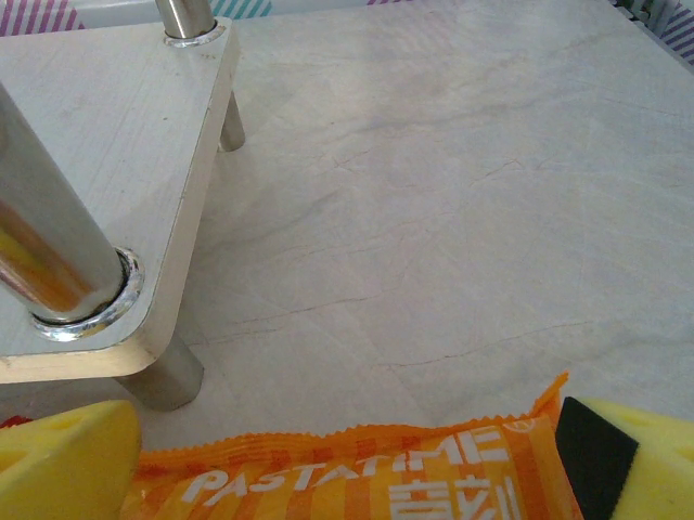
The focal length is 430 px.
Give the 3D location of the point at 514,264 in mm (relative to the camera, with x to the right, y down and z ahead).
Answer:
(77, 2, 191)

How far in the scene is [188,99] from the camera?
0.177m

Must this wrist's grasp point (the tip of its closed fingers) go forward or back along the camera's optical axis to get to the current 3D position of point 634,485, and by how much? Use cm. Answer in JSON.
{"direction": "back", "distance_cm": 2.3}

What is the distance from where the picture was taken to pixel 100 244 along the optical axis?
106mm

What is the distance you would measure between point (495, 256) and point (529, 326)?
38mm

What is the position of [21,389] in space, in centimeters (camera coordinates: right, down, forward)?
(-12.9, 5.2, 17.0)

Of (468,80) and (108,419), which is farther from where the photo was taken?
(468,80)

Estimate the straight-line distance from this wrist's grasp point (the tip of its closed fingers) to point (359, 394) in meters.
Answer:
0.068

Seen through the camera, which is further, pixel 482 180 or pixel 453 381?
pixel 482 180

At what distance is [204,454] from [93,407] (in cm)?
4.3

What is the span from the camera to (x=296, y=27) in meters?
0.360

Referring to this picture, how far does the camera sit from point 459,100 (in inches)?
10.82

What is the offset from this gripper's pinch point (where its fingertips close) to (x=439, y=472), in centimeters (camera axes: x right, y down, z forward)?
(2.1, 1.4, 0.5)

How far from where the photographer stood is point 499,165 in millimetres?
233

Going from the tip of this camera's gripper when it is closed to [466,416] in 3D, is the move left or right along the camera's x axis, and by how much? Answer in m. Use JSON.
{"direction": "right", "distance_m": 0.043}

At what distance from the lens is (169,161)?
0.494ft

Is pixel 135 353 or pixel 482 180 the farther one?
pixel 482 180

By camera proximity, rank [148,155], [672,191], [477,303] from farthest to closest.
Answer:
[672,191] → [477,303] → [148,155]

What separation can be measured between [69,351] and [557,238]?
19.5cm

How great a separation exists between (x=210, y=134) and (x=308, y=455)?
0.408ft

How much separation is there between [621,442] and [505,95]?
25.2 cm

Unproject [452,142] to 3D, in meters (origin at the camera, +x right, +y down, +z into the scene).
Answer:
(0.065, -0.070, 0.249)

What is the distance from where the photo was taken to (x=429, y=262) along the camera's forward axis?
0.640ft

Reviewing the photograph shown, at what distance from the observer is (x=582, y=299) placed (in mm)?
177

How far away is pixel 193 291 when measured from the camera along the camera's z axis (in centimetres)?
19.4

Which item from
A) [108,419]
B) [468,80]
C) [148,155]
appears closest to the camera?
[108,419]
